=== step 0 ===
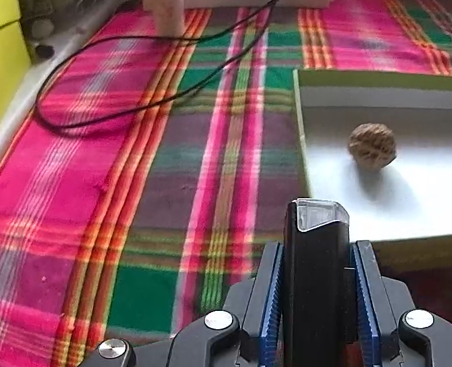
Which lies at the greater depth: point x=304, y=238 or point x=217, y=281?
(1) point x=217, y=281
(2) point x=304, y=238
(1) point x=217, y=281
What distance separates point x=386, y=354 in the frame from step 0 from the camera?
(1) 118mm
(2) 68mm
(2) 68mm
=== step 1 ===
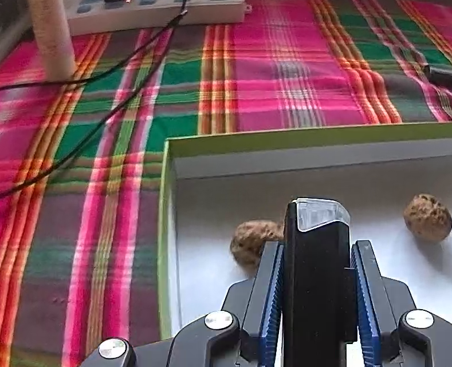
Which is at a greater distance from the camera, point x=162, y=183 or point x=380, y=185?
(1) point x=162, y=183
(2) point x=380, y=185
(2) point x=380, y=185
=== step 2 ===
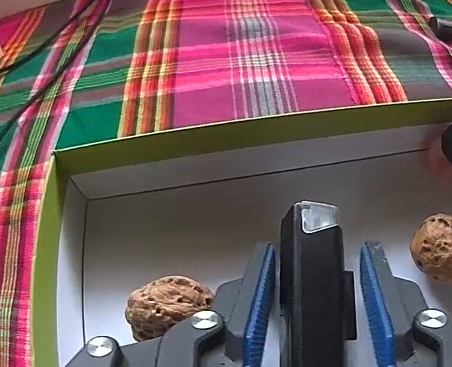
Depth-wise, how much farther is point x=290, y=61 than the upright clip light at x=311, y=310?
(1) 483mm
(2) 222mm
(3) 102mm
(3) 102mm
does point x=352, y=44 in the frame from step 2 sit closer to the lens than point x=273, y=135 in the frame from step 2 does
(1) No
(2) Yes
(1) No
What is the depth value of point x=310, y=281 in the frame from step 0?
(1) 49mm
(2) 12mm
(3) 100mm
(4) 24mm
(3) 100mm
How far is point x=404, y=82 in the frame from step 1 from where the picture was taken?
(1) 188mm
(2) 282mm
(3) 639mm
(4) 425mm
(2) 282mm
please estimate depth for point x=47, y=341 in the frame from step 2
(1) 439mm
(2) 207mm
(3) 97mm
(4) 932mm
(3) 97mm
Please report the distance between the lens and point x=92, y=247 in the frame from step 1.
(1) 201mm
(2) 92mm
(1) 201mm
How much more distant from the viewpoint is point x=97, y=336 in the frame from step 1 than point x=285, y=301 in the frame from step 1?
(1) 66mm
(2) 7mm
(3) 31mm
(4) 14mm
(1) 66mm
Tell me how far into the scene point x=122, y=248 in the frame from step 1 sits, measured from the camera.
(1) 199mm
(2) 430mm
(1) 199mm
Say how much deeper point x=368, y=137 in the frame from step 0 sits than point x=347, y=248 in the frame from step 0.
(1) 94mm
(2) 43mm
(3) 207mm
(1) 94mm
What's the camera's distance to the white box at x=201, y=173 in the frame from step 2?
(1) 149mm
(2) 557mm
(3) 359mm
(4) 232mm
(1) 149mm
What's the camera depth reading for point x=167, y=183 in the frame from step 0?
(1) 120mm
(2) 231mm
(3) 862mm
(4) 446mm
(2) 231mm
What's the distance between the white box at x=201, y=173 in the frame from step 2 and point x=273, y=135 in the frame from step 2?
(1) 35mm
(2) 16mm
(1) 35mm
